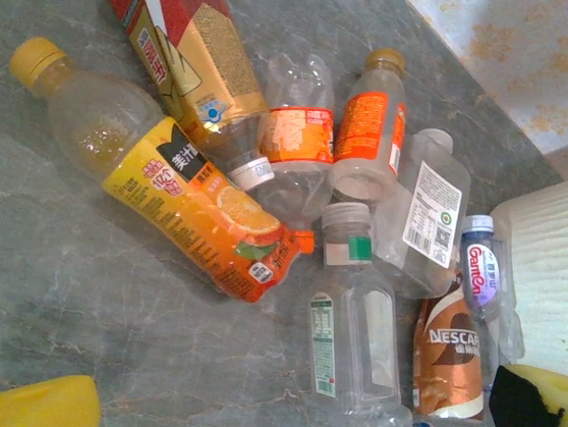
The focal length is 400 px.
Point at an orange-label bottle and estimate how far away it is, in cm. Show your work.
Pixel: (163, 178)
Opposite edges: (132, 148), (274, 284)
Apparent size = sqrt((274 - 132)^2 + (284 - 148)^2) = 197 px
Physical size: about 11.9 cm
Distance from the camera = focal length * physical size / apparent size = 400 * 11.9 / 197 = 24.2 cm
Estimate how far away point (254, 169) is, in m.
0.282
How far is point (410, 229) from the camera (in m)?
0.343
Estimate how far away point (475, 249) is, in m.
0.402
